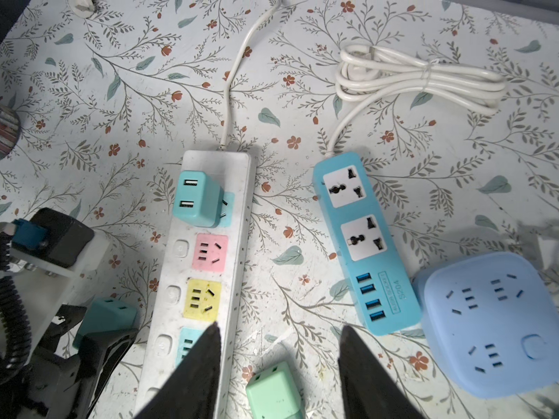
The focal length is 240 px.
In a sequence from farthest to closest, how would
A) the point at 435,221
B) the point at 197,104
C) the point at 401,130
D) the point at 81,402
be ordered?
the point at 197,104 → the point at 401,130 → the point at 435,221 → the point at 81,402

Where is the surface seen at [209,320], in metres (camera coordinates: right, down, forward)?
(-0.066, 0.097, 0.224)

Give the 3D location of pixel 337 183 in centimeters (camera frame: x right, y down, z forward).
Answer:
(5.7, -2.5, 23.4)

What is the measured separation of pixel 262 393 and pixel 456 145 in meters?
0.306

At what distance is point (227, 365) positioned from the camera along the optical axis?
0.744 ft

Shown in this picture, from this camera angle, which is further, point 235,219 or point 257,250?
point 257,250

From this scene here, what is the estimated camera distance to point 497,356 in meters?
0.191

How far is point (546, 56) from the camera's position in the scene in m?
0.264

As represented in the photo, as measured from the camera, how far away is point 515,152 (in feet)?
0.814

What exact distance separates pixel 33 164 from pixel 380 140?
45.4cm

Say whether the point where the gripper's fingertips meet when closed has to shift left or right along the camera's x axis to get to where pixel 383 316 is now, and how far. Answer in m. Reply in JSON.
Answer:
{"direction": "right", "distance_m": 0.092}

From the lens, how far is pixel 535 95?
257mm

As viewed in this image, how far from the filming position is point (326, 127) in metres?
0.279

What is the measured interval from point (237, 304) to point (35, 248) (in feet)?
0.535

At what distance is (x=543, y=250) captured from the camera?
0.211m

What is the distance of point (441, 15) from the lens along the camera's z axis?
289 millimetres

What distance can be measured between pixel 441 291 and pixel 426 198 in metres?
0.091

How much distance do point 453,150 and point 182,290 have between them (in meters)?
0.316

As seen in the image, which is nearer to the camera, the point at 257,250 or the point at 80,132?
the point at 257,250

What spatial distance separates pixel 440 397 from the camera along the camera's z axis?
0.708 feet

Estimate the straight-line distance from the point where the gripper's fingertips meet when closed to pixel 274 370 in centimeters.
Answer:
16.0

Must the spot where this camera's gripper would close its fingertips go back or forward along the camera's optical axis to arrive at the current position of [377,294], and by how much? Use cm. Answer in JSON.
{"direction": "forward", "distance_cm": 11.5}

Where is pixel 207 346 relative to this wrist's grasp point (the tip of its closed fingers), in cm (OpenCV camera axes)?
(-2.4, -0.5, -1.4)

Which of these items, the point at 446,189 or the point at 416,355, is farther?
the point at 446,189

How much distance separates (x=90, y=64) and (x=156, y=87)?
4.71 inches

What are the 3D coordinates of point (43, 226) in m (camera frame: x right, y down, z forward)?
(-0.178, 0.012, 0.178)

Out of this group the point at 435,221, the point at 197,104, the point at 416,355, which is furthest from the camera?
the point at 197,104
